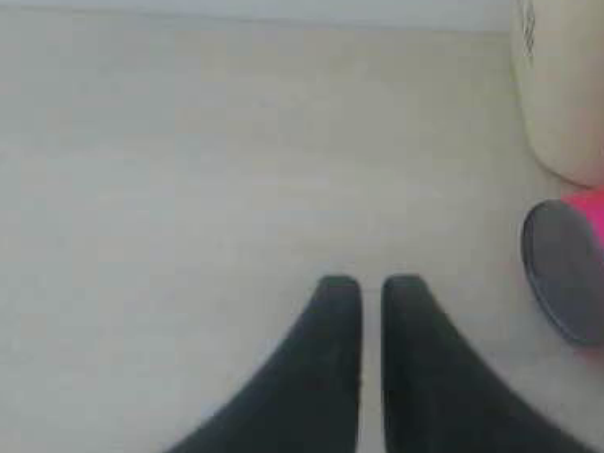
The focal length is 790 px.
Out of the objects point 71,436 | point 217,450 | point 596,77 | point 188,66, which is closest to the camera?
point 217,450

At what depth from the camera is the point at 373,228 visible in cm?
42.9

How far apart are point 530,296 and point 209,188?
19.2 cm

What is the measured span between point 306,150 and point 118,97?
0.483ft

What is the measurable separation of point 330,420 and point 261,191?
0.385 meters

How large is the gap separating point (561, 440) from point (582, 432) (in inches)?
10.88

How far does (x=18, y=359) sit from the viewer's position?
364mm

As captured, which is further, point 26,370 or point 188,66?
point 188,66

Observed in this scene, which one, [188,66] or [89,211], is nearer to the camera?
[89,211]

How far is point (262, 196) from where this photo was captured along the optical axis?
0.456 meters

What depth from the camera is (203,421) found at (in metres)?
0.334

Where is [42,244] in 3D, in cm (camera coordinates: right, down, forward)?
(-13.2, 0.8, 42.6)

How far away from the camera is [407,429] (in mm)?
79

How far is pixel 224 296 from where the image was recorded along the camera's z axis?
392 mm

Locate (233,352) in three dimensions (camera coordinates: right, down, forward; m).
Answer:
(-0.030, 0.055, 0.363)

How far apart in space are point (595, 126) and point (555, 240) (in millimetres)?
102

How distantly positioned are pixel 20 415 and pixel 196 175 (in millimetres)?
177

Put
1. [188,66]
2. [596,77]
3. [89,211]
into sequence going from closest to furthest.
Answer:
[596,77] → [89,211] → [188,66]

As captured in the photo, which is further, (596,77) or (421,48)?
(421,48)

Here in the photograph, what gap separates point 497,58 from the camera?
0.596 m

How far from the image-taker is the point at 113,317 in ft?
1.257

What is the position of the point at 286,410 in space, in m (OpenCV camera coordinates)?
(-0.001, 0.018, 0.080)

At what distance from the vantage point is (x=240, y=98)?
21.65 inches
